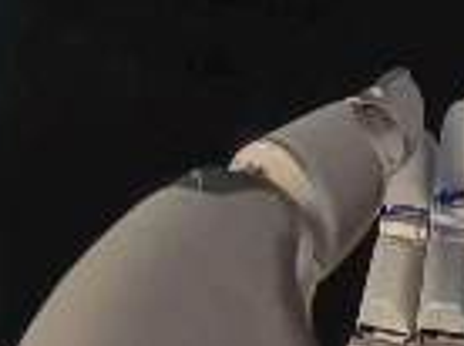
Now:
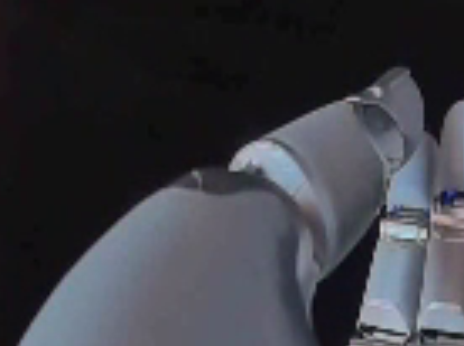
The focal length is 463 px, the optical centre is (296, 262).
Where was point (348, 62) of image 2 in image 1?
[354, 48]
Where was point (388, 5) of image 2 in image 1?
out of view
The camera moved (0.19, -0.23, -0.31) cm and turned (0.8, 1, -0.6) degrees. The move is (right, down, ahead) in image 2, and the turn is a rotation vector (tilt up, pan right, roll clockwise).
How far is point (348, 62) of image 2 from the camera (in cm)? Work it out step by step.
Match in image 1: (354, 48)
Lens distortion: too large to triangulate
Estimated depth ≈ 83.8 cm
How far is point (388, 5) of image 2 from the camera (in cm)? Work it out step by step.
Match in image 1: out of view, so can't triangulate
Estimated depth ≈ 86.4 cm
